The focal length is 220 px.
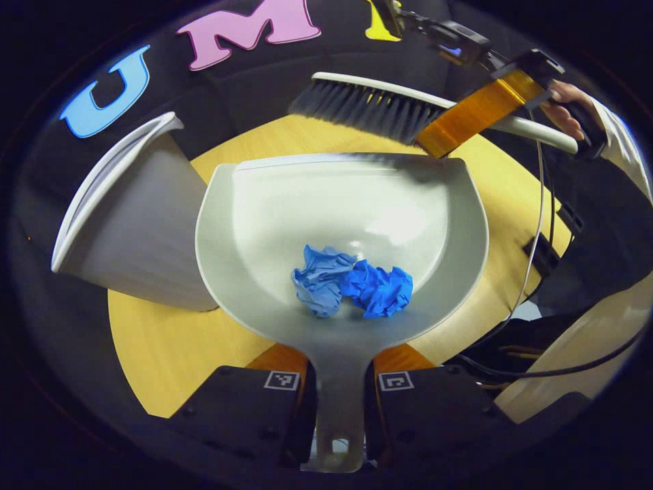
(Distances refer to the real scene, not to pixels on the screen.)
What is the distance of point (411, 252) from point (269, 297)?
11.2 cm

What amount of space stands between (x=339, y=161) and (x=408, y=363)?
0.160 m

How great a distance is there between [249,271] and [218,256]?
0.091 feet

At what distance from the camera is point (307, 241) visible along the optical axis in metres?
0.166

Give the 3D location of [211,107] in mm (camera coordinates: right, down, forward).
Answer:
(-281, -368, 362)

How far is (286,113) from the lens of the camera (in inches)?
19.01

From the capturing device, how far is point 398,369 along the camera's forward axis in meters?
0.085

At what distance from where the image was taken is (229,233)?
16.5 cm

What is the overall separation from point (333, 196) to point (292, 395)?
149 mm

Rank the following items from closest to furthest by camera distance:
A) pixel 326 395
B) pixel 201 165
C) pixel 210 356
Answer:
pixel 326 395, pixel 210 356, pixel 201 165

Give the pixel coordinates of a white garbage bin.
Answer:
(135, 218)

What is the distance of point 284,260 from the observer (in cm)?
16.4

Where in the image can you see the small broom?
(373, 102)

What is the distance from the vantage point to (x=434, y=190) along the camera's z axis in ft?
0.515

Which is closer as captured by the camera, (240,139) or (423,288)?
(423,288)

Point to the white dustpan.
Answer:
(284, 204)

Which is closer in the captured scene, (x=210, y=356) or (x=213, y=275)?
(x=213, y=275)

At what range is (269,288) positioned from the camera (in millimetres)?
158

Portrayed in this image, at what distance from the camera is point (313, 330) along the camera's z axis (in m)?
0.130

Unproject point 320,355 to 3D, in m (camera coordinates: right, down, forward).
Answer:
(-0.004, 0.068, 0.106)
